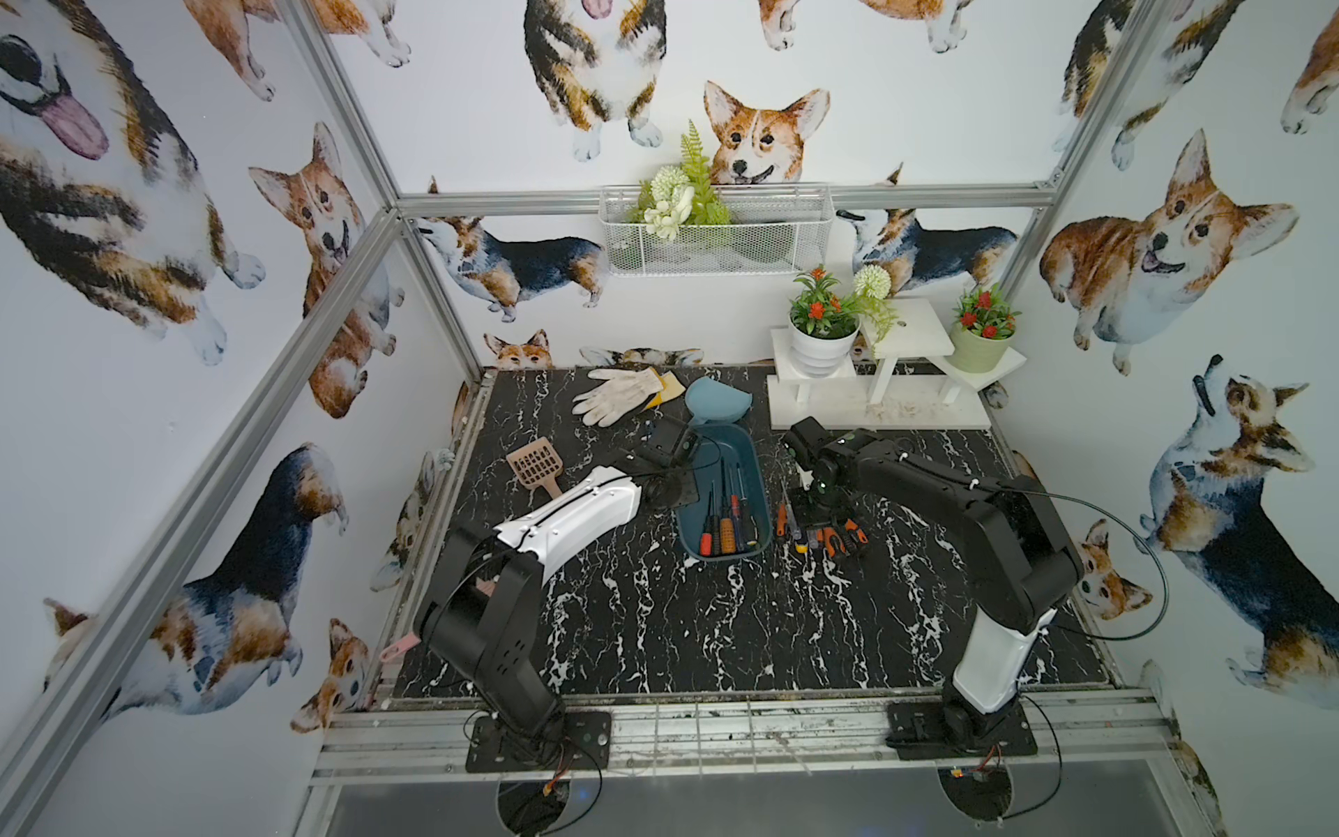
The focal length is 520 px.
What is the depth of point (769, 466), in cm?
106.1
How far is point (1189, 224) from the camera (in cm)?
72.5
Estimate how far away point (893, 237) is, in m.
1.04
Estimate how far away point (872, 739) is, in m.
0.77
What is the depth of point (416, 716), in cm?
79.6
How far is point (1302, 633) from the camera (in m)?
0.59
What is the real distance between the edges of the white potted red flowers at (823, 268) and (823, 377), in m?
0.20
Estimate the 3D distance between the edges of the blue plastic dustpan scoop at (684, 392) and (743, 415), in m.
0.14
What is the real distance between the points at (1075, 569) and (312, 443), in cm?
95.4
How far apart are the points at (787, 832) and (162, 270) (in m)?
1.02
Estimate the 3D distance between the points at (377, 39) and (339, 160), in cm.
18.7
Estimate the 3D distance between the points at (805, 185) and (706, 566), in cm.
70.9
